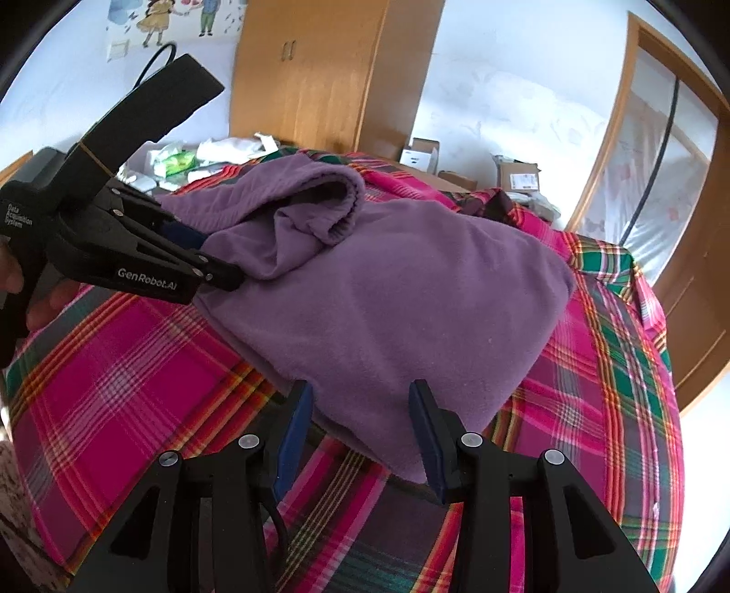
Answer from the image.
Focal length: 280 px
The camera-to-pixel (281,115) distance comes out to 983 mm.
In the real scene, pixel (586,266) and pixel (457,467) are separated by 444 mm, point to point.
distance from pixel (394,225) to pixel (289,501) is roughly 193 mm
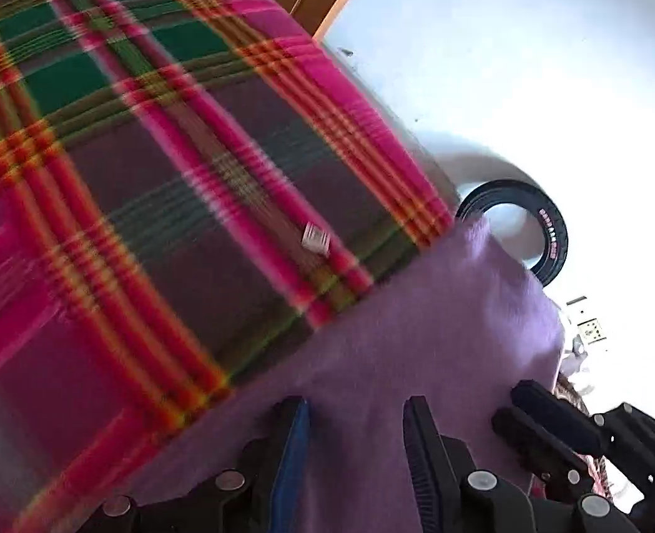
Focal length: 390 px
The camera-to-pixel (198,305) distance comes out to 125 mm.
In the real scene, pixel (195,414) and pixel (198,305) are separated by 36 mm, point to point.
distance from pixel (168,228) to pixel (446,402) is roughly 132 mm
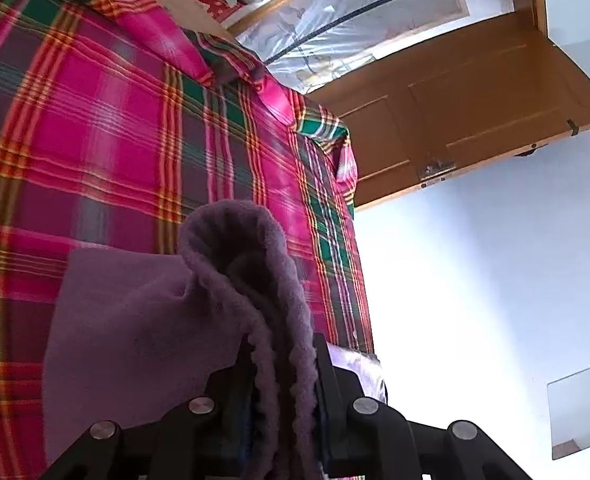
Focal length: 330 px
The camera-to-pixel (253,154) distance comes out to 418 mm.
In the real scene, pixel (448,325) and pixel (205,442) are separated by 1588 mm, point to point.
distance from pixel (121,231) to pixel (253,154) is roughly 237 mm
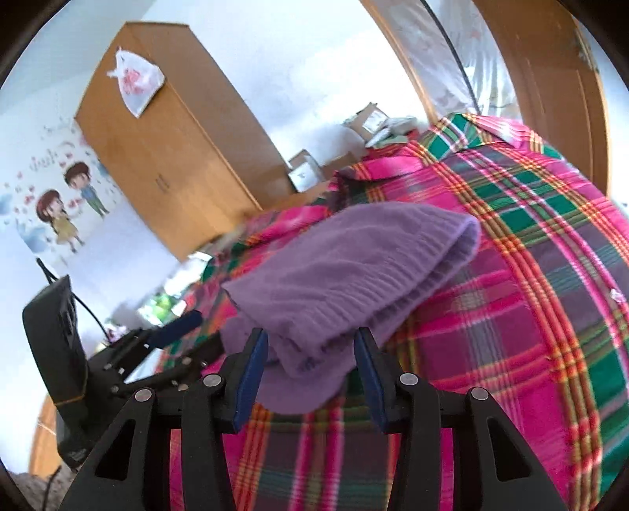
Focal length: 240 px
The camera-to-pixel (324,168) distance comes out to 1246 mm.
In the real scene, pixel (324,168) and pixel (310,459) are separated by 1307 mm, point to point.
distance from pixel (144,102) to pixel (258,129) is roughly 755 mm
